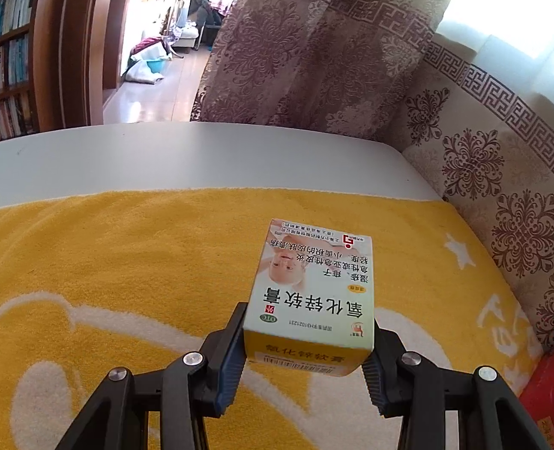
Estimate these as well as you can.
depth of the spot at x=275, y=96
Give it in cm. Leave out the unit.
39.6

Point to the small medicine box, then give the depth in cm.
x=316, y=294, 8.8 centimetres

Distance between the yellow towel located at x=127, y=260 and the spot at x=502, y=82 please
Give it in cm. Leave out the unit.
48.5

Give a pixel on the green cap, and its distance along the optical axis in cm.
Not in view.

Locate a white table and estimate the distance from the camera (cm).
x=170, y=153, 28.0 centimetres

